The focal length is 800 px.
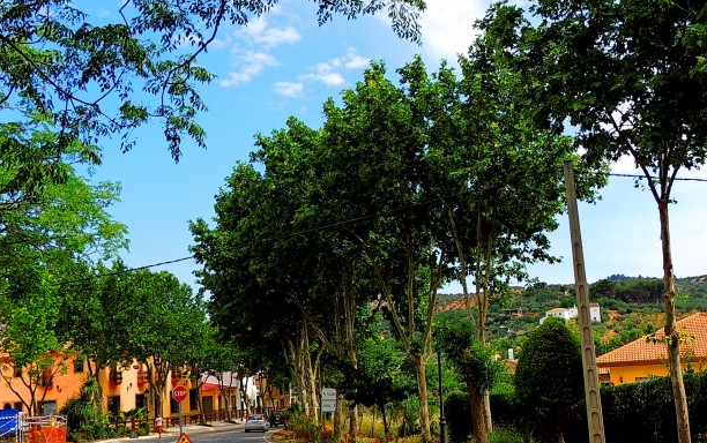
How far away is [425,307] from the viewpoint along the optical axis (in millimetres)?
32747

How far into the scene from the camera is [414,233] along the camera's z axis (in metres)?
26.5

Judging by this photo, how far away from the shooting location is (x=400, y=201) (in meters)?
24.8

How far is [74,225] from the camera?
26.1 meters

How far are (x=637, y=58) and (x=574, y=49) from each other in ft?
4.22

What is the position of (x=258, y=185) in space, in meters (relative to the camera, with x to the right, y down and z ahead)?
(-3.39, -1.34, 29.40)

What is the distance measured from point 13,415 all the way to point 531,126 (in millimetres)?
28927

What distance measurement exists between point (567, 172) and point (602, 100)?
3012mm

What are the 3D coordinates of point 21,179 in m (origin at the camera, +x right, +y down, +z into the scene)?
(-4.63, -0.61, 11.75)

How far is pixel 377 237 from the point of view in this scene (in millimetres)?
26971

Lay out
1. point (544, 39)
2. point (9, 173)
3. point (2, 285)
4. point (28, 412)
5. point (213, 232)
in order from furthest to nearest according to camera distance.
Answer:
point (28, 412), point (213, 232), point (2, 285), point (9, 173), point (544, 39)

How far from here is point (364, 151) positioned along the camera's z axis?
23693mm

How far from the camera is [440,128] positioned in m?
22.9

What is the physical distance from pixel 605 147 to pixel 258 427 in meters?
54.7

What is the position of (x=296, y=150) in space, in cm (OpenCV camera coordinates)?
(-187, -239, 2704)

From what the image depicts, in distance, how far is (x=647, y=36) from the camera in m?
15.2

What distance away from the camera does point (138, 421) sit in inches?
2637

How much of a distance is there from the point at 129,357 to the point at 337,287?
3476cm

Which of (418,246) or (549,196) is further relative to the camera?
(418,246)

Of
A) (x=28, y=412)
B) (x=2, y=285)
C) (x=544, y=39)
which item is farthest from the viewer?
(x=28, y=412)

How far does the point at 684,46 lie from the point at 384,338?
42.9 meters

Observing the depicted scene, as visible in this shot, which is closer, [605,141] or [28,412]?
[605,141]

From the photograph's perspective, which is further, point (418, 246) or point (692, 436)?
point (418, 246)
